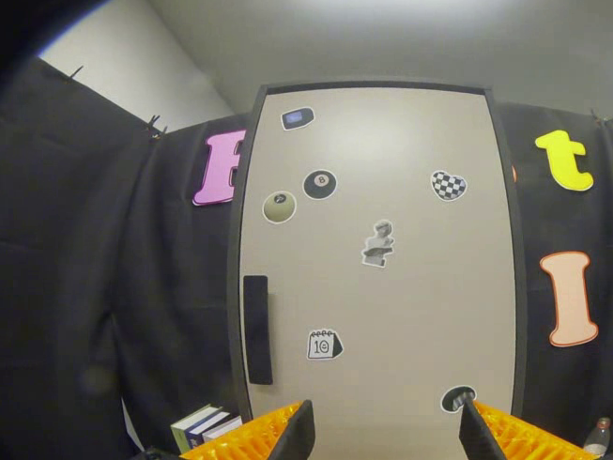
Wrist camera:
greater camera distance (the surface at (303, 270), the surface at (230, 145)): the surface at (230, 145)
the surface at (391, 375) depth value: 312 millimeters
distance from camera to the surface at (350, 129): 414 millimeters
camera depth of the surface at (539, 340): 602 millimeters
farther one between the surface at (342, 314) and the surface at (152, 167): the surface at (152, 167)
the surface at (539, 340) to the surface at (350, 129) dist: 773 millimeters
